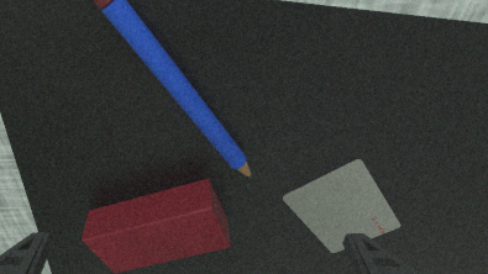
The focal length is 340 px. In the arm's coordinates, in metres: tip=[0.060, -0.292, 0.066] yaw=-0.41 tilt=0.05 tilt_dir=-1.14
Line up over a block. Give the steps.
Block: at (158, 227)
Spot straight below the gripper: (192, 119)
Error right in the picture ≈ -0.021 m
Error up in the picture ≈ -0.066 m
Picture right, in the arm's axes = (cos(yaw), sin(yaw)) = (cos(-0.41), sin(-0.41)) = (0.917, -0.399)
Picture up, in the arm's axes = (-sin(yaw), cos(yaw)) = (0.399, 0.917)
Move = error right · picture right + error up · picture up = -0.021 · (0.917, -0.399) + (-0.066) · (0.399, 0.917) = (-0.046, -0.052) m
New position = tip + move = (0.060, -0.292) + (-0.046, -0.052) = (0.014, -0.344) m
Distance to move = √((-0.046)² + (-0.052)²) = 0.069 m
Already lined up (within 0.02 m)? 0.069 ≥ 0.02, so no
